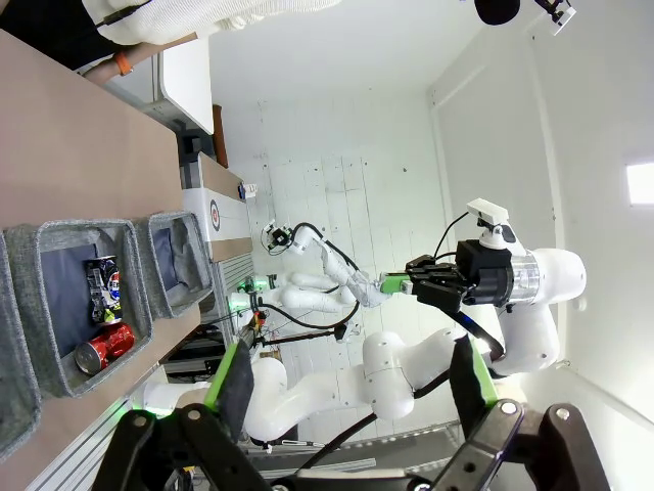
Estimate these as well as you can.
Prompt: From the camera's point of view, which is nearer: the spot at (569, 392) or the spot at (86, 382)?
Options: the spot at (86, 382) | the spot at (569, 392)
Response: the spot at (86, 382)

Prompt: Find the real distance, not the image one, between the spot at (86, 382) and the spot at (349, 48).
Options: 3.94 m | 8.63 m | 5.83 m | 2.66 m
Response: 2.66 m

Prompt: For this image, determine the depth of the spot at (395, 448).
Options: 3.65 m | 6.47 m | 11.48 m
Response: 3.65 m

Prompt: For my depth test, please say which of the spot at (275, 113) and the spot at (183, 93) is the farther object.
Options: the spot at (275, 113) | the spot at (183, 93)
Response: the spot at (275, 113)

